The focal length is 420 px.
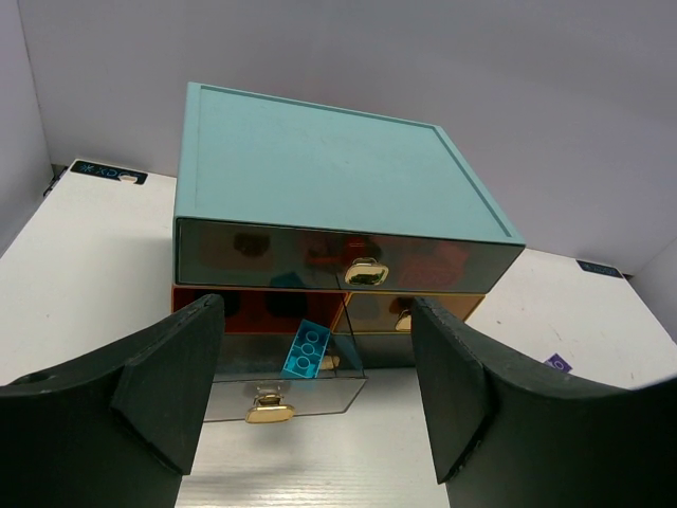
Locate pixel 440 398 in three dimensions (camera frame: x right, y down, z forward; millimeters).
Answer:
(29, 37, 109)

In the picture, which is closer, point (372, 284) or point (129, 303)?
point (372, 284)

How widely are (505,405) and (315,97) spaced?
62.0cm

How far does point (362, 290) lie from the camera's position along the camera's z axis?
0.406 meters

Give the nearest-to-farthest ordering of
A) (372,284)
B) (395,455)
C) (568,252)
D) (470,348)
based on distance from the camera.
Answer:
(470,348)
(372,284)
(395,455)
(568,252)

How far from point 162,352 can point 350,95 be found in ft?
1.958

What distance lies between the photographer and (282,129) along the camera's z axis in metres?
0.442

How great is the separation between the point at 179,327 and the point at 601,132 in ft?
2.601

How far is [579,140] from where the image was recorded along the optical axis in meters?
0.695

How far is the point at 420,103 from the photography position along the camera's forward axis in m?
0.639

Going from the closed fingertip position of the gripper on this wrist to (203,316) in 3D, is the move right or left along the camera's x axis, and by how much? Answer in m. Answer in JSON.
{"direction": "left", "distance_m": 0.034}

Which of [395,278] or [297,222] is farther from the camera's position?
[395,278]

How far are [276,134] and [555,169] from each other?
21.62 inches

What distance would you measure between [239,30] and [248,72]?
5.6 cm

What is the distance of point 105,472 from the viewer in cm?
7.5

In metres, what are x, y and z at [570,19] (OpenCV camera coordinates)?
(0.331, -0.329, 0.567)

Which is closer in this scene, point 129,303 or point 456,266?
point 456,266

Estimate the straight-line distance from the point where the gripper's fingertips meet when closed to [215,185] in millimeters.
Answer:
224

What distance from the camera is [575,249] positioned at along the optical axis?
0.873 m

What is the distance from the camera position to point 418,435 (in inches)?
19.27

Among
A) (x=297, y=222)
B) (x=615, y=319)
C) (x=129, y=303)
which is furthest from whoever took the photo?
(x=615, y=319)

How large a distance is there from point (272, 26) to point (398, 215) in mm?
351

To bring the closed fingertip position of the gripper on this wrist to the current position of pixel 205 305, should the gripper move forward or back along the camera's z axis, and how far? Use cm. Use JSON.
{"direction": "back", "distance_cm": 1.8}

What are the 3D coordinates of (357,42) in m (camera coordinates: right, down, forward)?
(0.037, -0.300, 0.575)

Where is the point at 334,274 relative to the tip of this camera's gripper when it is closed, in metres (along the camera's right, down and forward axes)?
(0.009, -0.001, 0.234)

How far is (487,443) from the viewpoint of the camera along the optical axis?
7.8cm

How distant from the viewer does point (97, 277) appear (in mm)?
526
